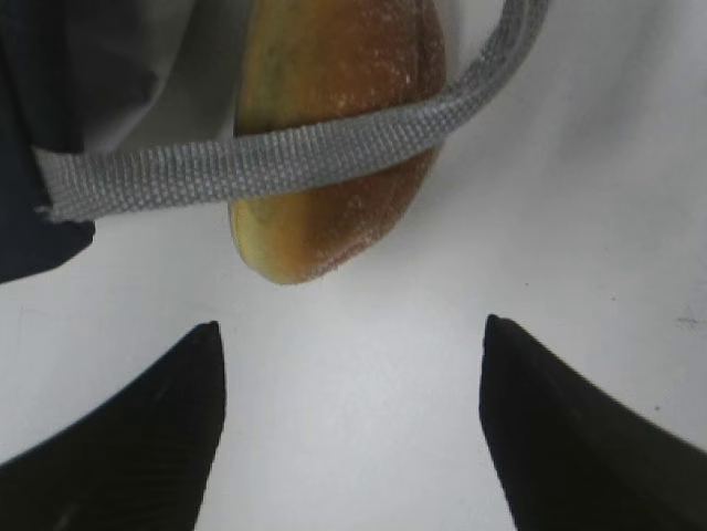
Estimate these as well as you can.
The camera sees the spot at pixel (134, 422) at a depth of 80 mm.
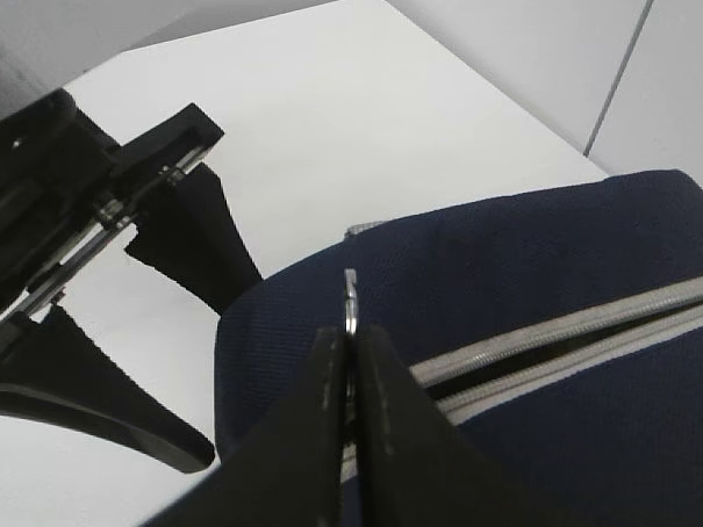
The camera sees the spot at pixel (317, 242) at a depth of 495 mm.
